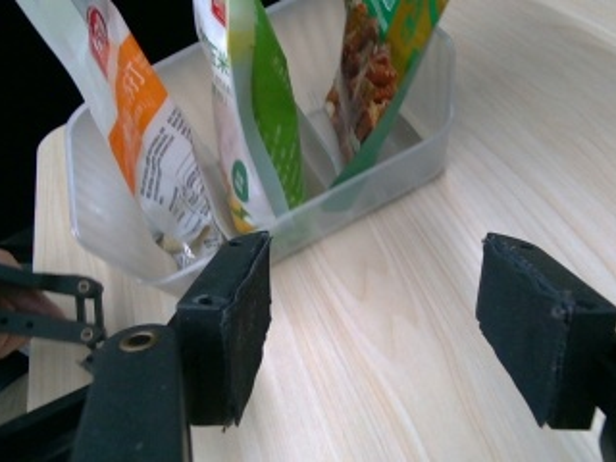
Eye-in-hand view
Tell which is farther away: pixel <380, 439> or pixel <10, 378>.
pixel <10, 378>

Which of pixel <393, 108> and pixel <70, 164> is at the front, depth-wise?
pixel <393, 108>

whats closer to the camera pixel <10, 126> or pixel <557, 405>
pixel <557, 405>

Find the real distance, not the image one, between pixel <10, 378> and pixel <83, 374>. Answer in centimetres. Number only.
27.7

